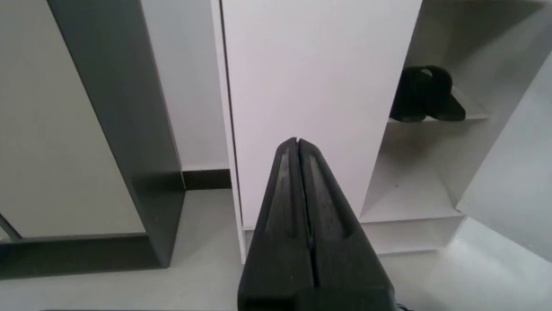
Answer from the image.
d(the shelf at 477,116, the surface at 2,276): 1119mm
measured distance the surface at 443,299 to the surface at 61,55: 897mm
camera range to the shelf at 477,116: 588mm
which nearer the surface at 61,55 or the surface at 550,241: the surface at 61,55
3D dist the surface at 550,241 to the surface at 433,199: 215mm
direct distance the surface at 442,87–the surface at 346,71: 313mm
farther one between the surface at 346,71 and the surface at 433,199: the surface at 433,199
